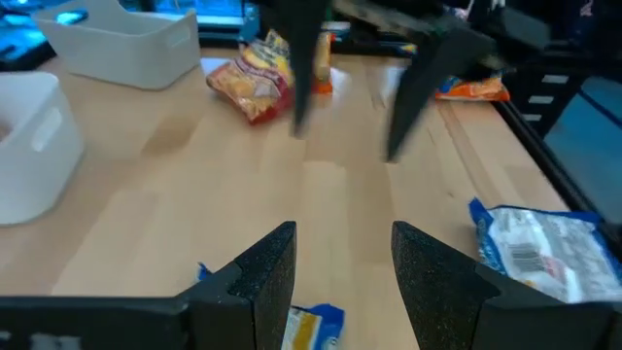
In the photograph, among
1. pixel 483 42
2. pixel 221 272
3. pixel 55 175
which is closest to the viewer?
pixel 221 272

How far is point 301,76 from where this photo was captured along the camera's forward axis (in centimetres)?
17.0

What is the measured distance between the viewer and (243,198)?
322 millimetres

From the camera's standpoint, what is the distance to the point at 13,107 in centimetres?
31.1

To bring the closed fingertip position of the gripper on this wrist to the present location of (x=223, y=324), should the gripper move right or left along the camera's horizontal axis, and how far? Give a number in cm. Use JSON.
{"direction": "left", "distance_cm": 2.3}

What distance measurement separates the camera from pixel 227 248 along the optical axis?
27.9 centimetres

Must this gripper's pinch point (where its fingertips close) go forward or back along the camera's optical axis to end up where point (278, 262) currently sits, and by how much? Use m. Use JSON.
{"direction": "back", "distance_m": 0.034}

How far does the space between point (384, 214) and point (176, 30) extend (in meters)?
0.401

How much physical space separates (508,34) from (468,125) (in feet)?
0.946

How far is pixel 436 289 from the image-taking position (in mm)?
74

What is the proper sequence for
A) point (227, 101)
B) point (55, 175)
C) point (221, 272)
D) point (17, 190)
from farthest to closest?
1. point (227, 101)
2. point (55, 175)
3. point (17, 190)
4. point (221, 272)

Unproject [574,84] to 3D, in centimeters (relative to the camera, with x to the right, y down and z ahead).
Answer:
(50.9, -18.3, 60.7)

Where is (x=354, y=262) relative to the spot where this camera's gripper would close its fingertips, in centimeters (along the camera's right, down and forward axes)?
(2.5, 5.4, 16.6)

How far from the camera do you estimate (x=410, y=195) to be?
1.104 feet

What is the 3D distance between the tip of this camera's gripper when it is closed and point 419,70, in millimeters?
121

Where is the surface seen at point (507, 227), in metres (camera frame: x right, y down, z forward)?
(0.167, 0.043, 0.269)

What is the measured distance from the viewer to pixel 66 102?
0.329 m

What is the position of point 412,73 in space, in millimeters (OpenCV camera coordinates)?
(59, -63, 189)

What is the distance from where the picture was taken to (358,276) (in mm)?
265

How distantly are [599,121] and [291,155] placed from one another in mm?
2539

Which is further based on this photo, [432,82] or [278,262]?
[432,82]

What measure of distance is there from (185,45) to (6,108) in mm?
250

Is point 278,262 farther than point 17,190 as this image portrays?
No

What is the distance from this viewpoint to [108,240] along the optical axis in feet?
0.914

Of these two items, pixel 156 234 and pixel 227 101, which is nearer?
pixel 156 234

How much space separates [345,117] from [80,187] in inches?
12.72

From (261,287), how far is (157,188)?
306 mm
